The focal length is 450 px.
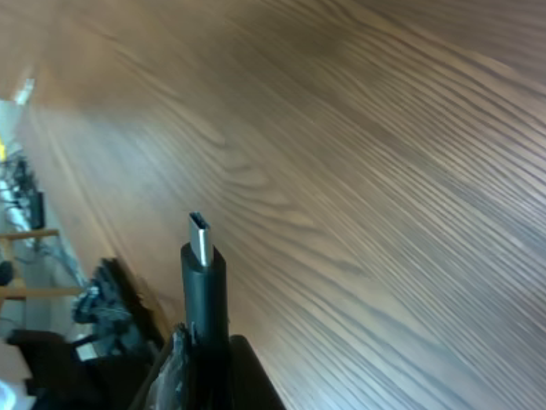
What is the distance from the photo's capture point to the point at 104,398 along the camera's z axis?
373 mm

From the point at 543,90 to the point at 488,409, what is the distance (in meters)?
0.195

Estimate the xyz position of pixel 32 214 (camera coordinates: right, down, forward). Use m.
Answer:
(-1.430, 0.059, 2.513)

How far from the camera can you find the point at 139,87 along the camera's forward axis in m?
0.530

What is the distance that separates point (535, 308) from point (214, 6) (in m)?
0.393

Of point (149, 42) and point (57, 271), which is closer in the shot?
point (149, 42)

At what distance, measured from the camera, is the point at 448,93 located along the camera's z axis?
31.8 cm

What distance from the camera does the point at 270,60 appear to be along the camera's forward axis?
413mm

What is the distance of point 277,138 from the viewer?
40.0 cm

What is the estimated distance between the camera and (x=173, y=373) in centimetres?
7.2

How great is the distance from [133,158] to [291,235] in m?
0.246

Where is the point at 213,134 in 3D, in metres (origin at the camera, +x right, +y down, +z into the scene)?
(-0.061, -0.071, 0.447)

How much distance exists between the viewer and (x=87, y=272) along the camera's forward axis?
1.830 feet

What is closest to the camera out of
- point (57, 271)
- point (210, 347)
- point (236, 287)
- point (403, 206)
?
point (210, 347)

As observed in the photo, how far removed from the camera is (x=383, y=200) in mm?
338

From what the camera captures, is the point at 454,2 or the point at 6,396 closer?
the point at 6,396

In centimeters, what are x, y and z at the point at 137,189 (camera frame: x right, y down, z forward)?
(-16.0, -1.8, 51.3)

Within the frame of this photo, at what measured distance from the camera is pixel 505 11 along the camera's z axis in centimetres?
30.2

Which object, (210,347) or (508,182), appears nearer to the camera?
(210,347)

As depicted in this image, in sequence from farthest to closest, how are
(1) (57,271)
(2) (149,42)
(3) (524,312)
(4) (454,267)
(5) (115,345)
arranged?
(1) (57,271) → (2) (149,42) → (5) (115,345) → (4) (454,267) → (3) (524,312)

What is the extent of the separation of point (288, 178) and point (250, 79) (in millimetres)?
110

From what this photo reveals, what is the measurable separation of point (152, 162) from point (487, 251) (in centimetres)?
34.8

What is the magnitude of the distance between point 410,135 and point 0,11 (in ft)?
2.125
